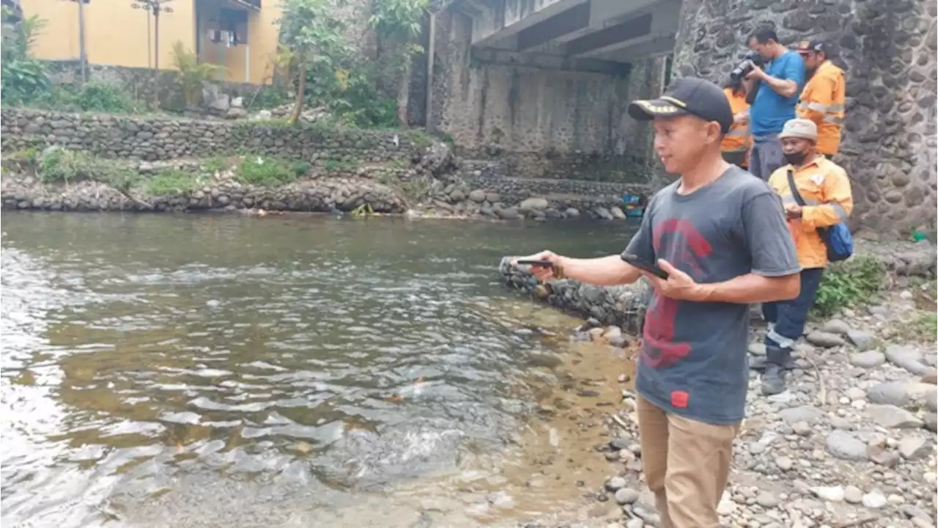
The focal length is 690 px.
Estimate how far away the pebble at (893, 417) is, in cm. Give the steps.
Edge pixels: (864, 415), (917, 417)
Physical span ≈ 29.0 cm
Span in pixels = sqrt((917 - 864)^2 + (417 - 415)^2) = 53 px
Depth = focal length * physical span / span in pixels = 690 * 29.0 / 53 = 377.5 cm
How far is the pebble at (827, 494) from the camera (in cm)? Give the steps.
Edge pixels: (811, 491), (844, 491)
Physical span ≈ 15.7 cm
Span in pixels = 844 - 811 = 33 px
Depth = focal length * physical span / span in pixels = 690 * 15.7 / 33 = 328.3 cm
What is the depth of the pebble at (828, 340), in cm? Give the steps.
Edge pixels: (805, 336), (846, 343)
Physical span ≈ 29.6 cm
Span in pixels = sqrt((846 - 805)^2 + (343 - 336)^2) = 42 px
Depth = focal length * physical span / span in pixels = 690 * 29.6 / 42 = 486.3 cm
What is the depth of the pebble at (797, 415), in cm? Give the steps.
Edge pixels: (779, 415), (821, 413)
Physical span ≈ 24.8 cm
Span in pixels = sqrt((821 - 779)^2 + (415 - 413)^2) = 42 px
Depth = focal length * physical span / span in pixels = 690 * 24.8 / 42 = 407.4 cm
